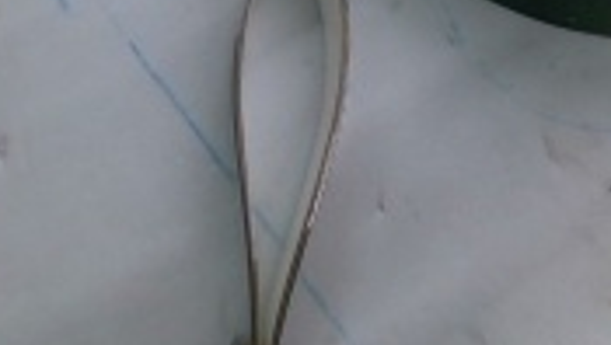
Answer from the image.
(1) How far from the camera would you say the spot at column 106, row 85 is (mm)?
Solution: 146
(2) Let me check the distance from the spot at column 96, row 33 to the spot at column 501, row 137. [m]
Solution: 0.083
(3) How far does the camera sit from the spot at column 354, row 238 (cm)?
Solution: 14.9
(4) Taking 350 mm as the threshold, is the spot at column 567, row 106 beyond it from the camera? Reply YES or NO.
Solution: NO
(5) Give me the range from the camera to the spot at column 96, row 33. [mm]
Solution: 146
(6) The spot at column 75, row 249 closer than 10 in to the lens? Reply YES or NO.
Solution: YES
